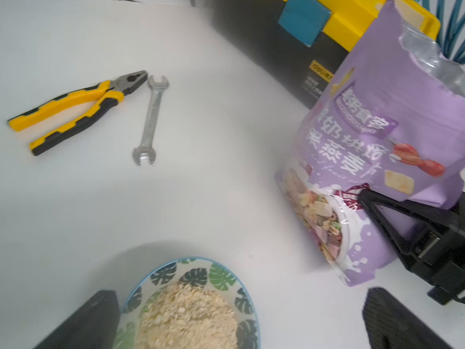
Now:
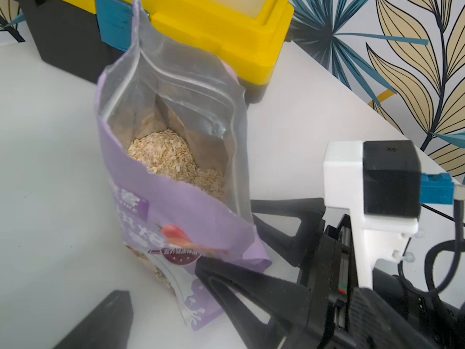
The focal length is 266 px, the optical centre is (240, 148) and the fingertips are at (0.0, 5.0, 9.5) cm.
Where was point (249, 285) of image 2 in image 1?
[410, 206]
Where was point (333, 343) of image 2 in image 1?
out of view
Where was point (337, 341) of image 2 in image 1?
out of view
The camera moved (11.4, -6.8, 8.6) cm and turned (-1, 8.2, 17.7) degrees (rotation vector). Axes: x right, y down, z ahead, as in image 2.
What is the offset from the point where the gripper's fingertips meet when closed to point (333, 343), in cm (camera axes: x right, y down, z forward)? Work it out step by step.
Same point in image 1: out of view, so can't triangulate
Estimated depth ≈ 14.3 cm
Right of the camera ≈ 5.0 cm
Down from the camera ≈ 9.9 cm
Offset = (right, down, depth) - fingertips = (5.0, 9.9, 14.3) - (0.0, 5.0, 9.5) = (5.0, 4.9, 4.8) cm
Between the fingers? no
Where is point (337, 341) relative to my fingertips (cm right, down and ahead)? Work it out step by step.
Same point in image 1: out of view, so can't triangulate
Estimated depth ≈ 14.3 cm
Right of the camera ≈ 5.2 cm
Down from the camera ≈ 9.7 cm
Offset = (right, down, depth) - fingertips = (5.2, 9.7, 14.3) - (0.0, 5.0, 9.5) = (5.2, 4.7, 4.8) cm
Between the fingers? no
